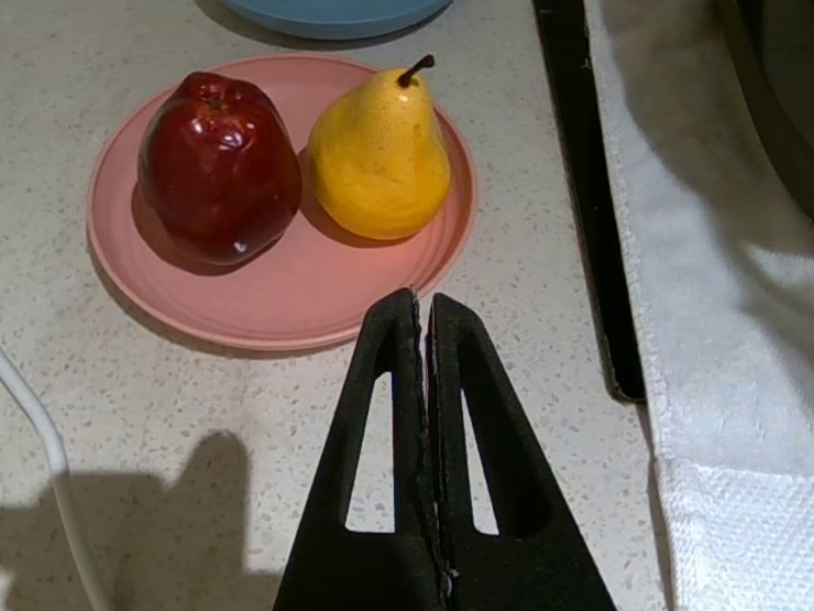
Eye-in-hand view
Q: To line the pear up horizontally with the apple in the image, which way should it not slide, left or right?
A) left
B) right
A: B
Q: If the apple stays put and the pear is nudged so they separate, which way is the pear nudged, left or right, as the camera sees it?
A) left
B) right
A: B
